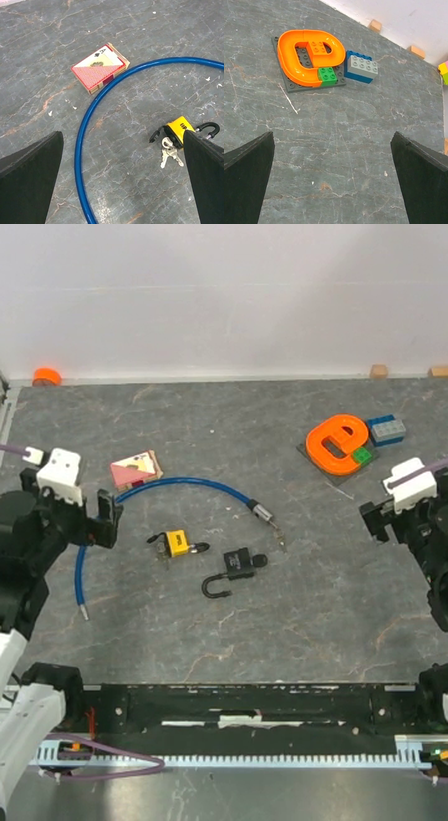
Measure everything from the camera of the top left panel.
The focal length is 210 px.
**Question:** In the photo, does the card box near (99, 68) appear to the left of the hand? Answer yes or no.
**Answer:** yes

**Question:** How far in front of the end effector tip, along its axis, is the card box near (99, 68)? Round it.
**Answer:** 24 centimeters

